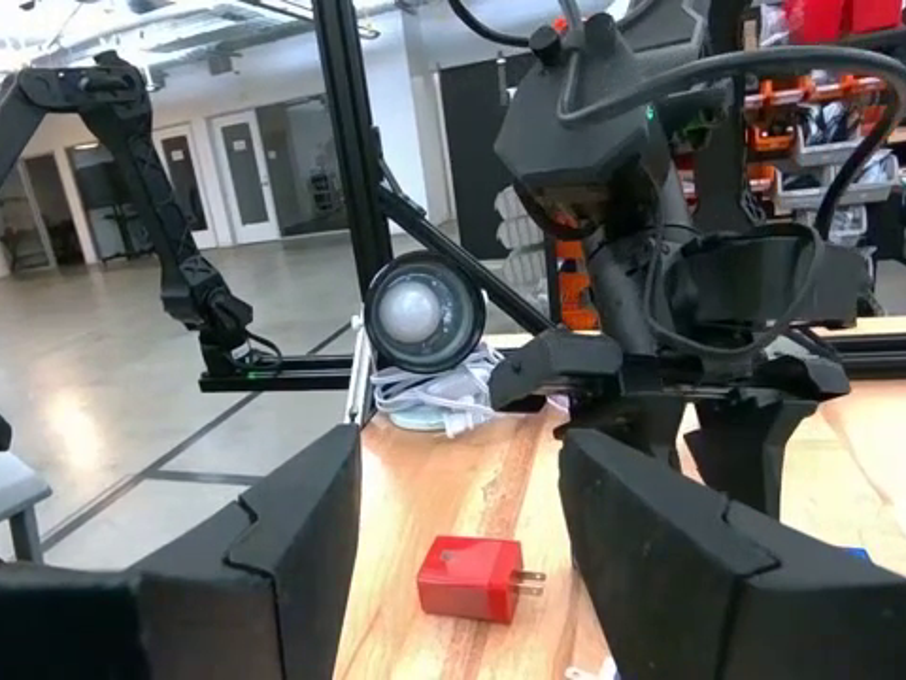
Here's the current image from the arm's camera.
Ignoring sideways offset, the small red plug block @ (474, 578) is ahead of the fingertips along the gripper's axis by 7.4 inches.
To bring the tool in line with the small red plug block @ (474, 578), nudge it right.
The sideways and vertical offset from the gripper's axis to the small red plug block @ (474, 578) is 1.3 inches to the right and 7.8 inches down.
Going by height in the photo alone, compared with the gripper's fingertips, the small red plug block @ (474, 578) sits lower.
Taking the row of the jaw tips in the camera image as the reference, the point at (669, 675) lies below it.
